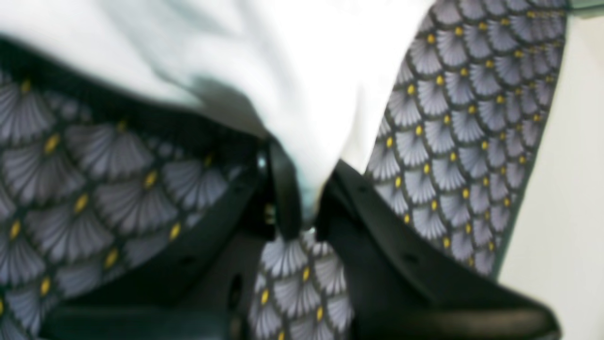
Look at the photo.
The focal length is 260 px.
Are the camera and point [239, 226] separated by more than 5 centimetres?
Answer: Yep.
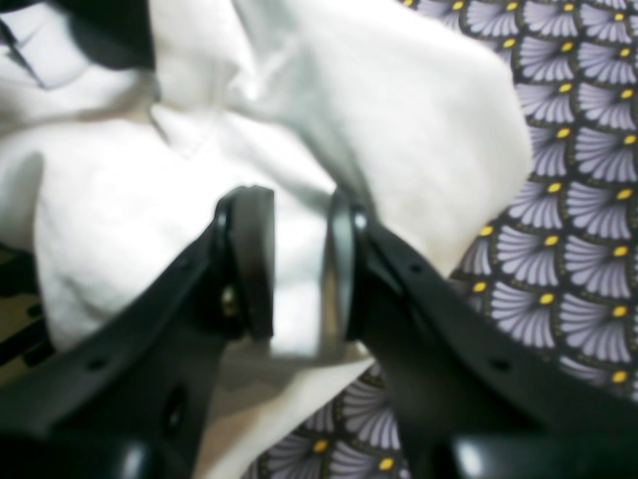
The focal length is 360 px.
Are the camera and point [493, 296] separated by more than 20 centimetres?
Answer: Nope.
